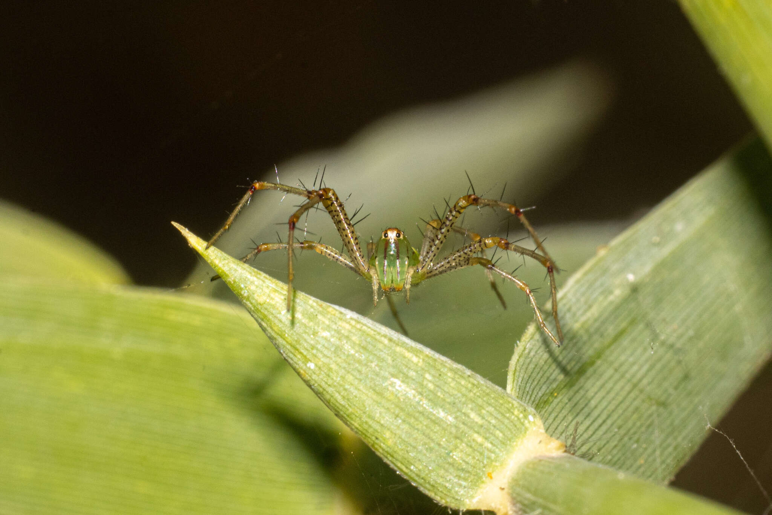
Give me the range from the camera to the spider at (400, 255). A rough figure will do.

0.03 m

